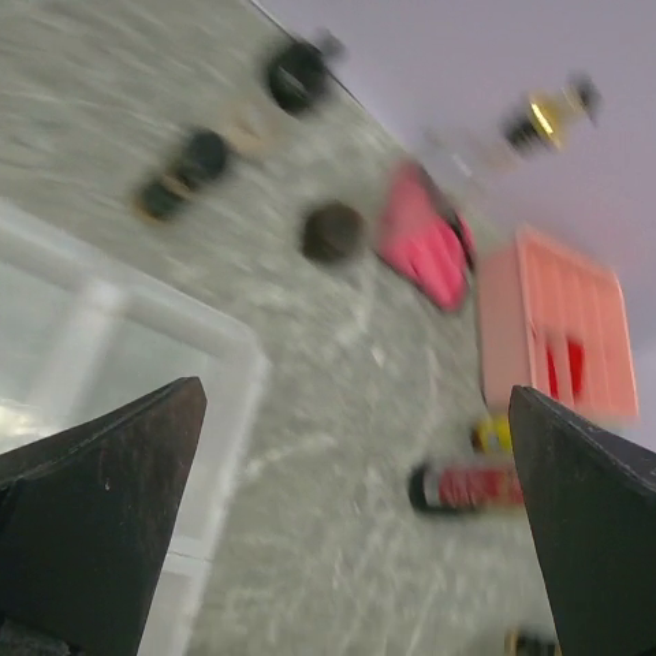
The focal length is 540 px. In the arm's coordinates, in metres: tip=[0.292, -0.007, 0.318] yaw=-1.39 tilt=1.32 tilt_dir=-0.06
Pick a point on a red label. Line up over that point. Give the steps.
Red label: pixel (465, 488)
Going straight down, the gripper lands at: (62, 465)
Gap right in the picture ≈ 0.335 m
Gap up in the picture ≈ 0.000 m
Picture right, in the arm's axes = (cos(yaw), sin(yaw)) = (cos(-1.39), sin(-1.39)) = (0.180, -0.984)
Picture up, in the arm's axes = (-sin(yaw), cos(yaw)) = (0.984, 0.180)
Move = gap right · picture right + gap up · picture up = 0.335 · (0.180, -0.984) + 0.000 · (0.984, 0.180) = (0.060, -0.330) m
Goal = tip + move = (0.292, -0.007) + (0.060, -0.330) = (0.352, -0.337) m
Distance to move = √(0.060² + (-0.330)²) = 0.335 m
Lined up already (within 0.02 m)? 0.335 ≥ 0.02, so no
